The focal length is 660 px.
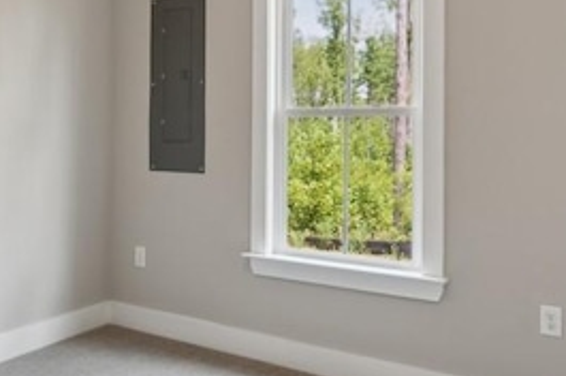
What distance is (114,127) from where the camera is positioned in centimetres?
399

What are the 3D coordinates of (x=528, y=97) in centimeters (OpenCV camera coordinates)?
(99, -39, 290)

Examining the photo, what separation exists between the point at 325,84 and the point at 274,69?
0.94 feet

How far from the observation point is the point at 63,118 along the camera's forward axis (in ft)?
11.9

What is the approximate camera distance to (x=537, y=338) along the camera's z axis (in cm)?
297

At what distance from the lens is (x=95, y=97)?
12.6 feet

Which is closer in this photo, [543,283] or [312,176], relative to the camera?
[543,283]

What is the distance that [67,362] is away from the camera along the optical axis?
337 cm

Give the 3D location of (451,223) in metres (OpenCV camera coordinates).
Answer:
(0.72, 0.14, 3.10)

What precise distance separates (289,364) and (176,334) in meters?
0.72

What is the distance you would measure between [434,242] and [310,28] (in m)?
1.23

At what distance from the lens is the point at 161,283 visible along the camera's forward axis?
153 inches

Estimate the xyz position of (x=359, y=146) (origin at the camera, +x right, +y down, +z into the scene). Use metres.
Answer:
(0.36, -0.22, 3.37)

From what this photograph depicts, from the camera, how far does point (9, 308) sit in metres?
3.36

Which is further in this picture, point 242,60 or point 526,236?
point 242,60

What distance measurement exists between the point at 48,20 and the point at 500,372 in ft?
9.22

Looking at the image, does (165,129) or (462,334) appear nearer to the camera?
(462,334)

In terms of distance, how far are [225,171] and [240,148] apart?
16 cm

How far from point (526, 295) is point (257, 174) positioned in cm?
136

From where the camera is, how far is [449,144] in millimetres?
3077

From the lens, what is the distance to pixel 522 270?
2981 millimetres
